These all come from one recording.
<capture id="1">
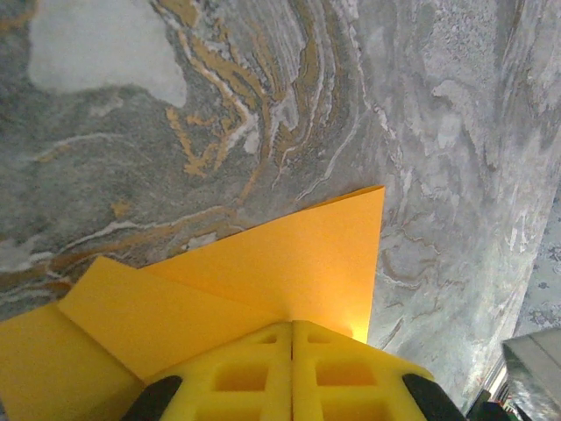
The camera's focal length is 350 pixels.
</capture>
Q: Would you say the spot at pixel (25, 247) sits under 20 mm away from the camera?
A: no
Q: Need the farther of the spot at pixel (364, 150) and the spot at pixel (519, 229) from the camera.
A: spot at pixel (519, 229)
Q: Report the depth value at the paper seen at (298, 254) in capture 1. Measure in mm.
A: 87
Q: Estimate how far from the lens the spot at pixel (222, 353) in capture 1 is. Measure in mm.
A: 72
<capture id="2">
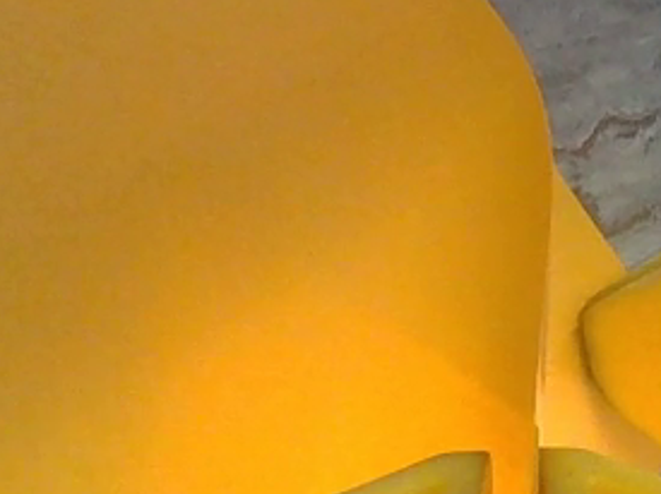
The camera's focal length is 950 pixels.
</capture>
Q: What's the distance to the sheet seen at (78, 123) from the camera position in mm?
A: 123
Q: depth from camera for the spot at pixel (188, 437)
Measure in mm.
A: 126
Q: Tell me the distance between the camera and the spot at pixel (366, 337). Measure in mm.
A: 134
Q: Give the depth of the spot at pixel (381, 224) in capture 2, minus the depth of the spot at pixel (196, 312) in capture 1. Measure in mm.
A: 68
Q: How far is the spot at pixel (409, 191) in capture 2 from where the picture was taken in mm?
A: 138
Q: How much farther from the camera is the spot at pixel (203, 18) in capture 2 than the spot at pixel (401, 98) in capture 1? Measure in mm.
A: 21
